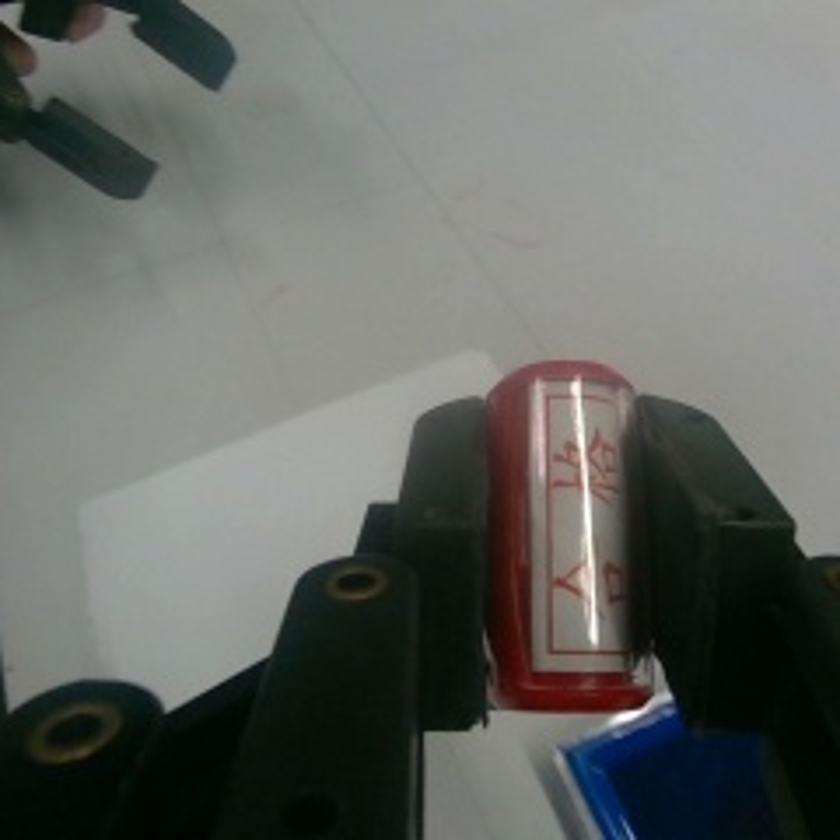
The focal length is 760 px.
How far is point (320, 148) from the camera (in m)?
0.360
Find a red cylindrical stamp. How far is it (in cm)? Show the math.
Location: (568, 642)
Endpoints: (550, 362), (572, 707)
Size in the image = √((572 − 550)² + (707 − 362)²) = 346 px
Actual size ≈ 4.1 cm
Depth = focal length × actual size ÷ size in the image = 760 × 4.1 ÷ 346 = 9.0 cm
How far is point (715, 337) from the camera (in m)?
0.290
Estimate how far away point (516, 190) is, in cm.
34.1
